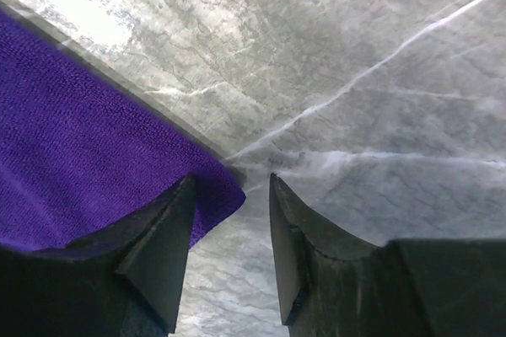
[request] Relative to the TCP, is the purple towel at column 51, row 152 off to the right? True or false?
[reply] False
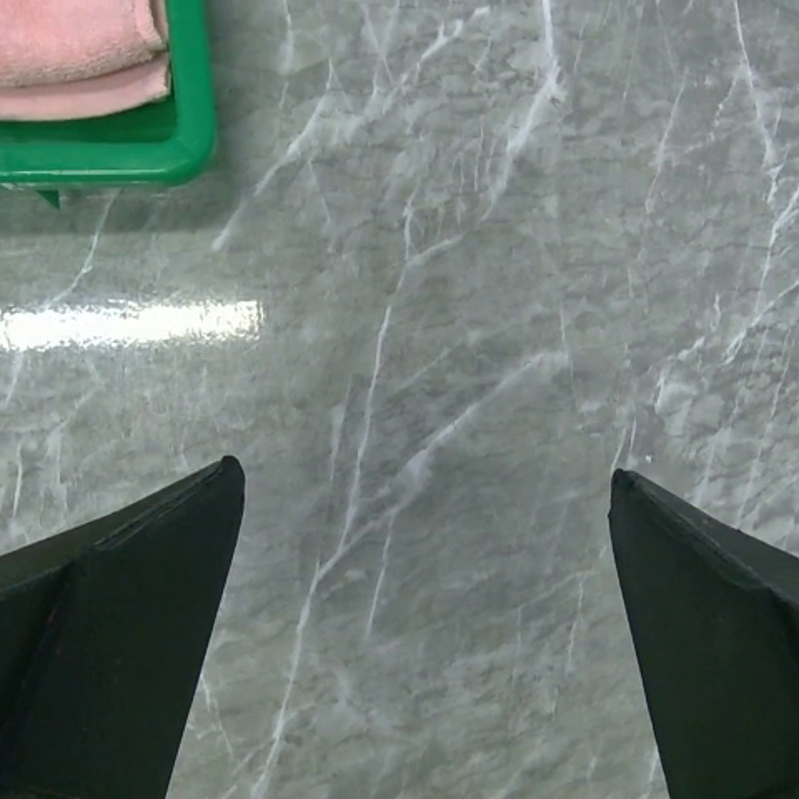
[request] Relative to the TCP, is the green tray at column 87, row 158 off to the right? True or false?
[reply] False
